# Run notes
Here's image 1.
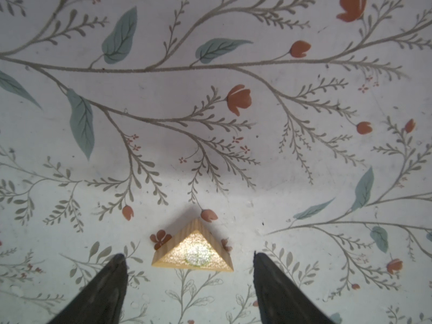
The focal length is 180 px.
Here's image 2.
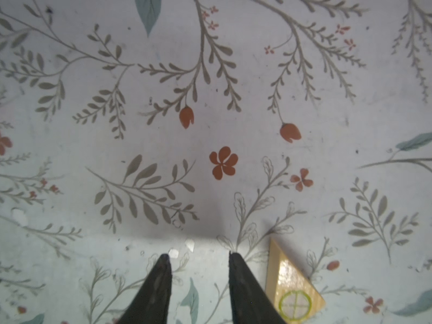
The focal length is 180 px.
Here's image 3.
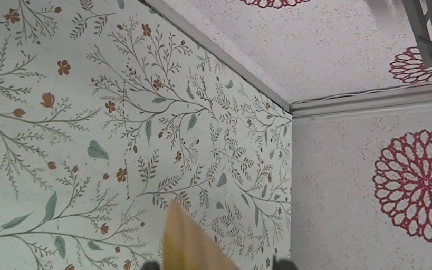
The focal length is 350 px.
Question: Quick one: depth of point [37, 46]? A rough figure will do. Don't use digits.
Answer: fifteen inches

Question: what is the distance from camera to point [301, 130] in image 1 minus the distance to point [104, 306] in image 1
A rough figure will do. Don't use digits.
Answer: two inches

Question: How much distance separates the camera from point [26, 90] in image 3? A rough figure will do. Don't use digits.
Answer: fifteen inches

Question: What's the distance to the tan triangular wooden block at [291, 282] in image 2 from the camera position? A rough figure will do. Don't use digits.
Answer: four inches

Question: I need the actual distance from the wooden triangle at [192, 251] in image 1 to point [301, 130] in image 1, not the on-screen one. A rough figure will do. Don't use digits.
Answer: four inches

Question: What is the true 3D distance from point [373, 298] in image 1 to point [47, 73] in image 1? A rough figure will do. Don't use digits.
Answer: eleven inches

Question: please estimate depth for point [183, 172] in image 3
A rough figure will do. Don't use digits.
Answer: twenty-two inches

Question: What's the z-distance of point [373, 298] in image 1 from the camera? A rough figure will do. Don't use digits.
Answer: six inches

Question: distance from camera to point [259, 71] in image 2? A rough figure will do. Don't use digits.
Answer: four inches

